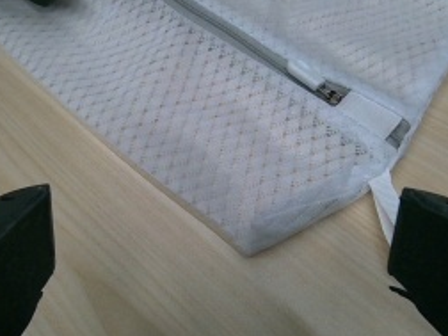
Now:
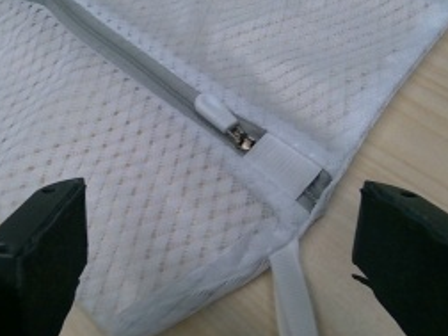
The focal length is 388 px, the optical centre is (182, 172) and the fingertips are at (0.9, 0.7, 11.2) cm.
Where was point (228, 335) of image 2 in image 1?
[338, 245]
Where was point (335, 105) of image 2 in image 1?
[403, 74]
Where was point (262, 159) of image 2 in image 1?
[352, 109]
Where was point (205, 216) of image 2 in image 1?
[307, 152]
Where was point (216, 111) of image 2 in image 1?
[307, 72]
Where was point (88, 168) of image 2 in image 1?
[196, 113]
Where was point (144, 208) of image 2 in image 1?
[252, 146]
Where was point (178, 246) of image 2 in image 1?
[288, 174]
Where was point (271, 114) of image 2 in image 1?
[352, 77]
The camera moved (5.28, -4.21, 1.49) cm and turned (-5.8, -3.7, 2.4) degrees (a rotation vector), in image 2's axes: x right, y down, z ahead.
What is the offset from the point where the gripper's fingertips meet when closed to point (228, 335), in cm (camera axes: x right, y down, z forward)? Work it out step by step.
Same point in image 1: (338, 245)
Lens distortion: small
With the camera's turn undone = (338, 245) rotated by (5.8, 3.7, -2.4) degrees = (368, 199)
Shift in x = 368 - 228 = 140 px
Pixels from centre = 368 - 182 = 186 px
Depth = (focal length * move right - pixels from centre * move ahead) / shift = (388 * 5.28 - 186 * 1.49) / 140 = (2048.64 - 277.14) / 140 = 1771.5 / 140 = 12.7 cm
Right of the camera = (x - centre x) * depth / focal length = (228 - 182) * 12.7 / 388 = 1.5 cm
Down from the camera = (y - centre y) * depth / focal length = (335 - 172) * 12.7 / 388 = 5.3 cm
Offset = (right, down, depth) - fingertips = (1.5, 5.3, 12.7) - (0.9, 0.7, 11.2) = (0.6, 4.6, 1.5) cm
If I closed now, would that point be between the fingertips? no
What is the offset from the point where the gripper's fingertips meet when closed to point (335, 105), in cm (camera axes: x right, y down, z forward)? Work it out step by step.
Same point in image 1: (403, 74)
Lens distortion: small
With the camera's turn undone = (403, 74) rotated by (5.8, 3.7, -2.4) degrees = (440, 15)
Shift in x = 440 - 335 = 105 px
Pixels from centre = 440 - 182 = 258 px
Depth = (focal length * move right - pixels from centre * move ahead) / shift = (388 * 5.28 - 258 * 1.49) / 105 = (2048.64 - 384.42) / 105 = 1664.22 / 105 = 15.8 cm
Right of the camera = (x - centre x) * depth / focal length = (335 - 182) * 15.8 / 388 = 6.2 cm
Down from the camera = (y - centre y) * depth / focal length = (105 - 172) * 15.8 / 388 = -2.7 cm
Offset = (right, down, depth) - fingertips = (6.2, -2.7, 15.8) - (0.9, 0.7, 11.2) = (5.3, -3.4, 4.6) cm
If I closed now, would that point be between the fingertips? no
